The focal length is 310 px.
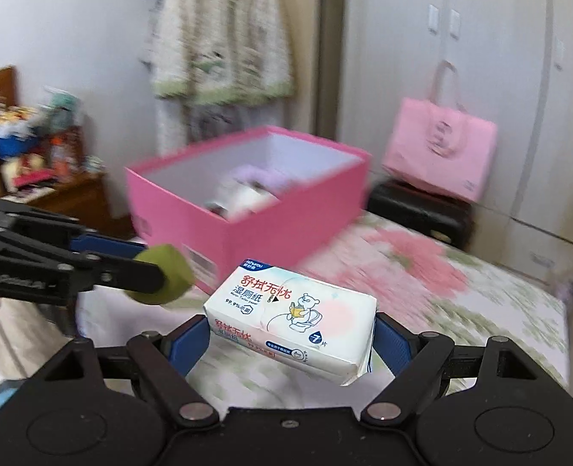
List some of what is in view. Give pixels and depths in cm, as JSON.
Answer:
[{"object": "sponge", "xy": [178, 276], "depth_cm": 20.3}, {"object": "pink box", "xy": [267, 227], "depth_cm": 31.5}]

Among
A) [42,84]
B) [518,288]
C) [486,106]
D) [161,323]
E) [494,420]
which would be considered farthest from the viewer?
[42,84]

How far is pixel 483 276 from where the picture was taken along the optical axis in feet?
1.278

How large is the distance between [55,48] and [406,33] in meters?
1.452

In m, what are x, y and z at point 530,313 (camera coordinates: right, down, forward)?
(0.329, 0.103, 0.325)

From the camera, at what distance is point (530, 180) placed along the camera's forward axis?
813 millimetres

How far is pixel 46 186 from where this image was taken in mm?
968

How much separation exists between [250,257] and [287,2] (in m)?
1.297

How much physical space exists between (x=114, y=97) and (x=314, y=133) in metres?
1.012

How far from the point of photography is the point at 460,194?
32.67 inches

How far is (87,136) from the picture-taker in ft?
4.241

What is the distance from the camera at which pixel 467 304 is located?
13.41 inches

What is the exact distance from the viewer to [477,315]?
32.4cm

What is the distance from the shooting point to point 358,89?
1041mm

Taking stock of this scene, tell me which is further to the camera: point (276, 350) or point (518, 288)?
point (518, 288)

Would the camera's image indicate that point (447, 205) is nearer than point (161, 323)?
No

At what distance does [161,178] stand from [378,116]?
87.0cm

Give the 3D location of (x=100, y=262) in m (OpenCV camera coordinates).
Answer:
(-0.099, 0.015, 0.148)
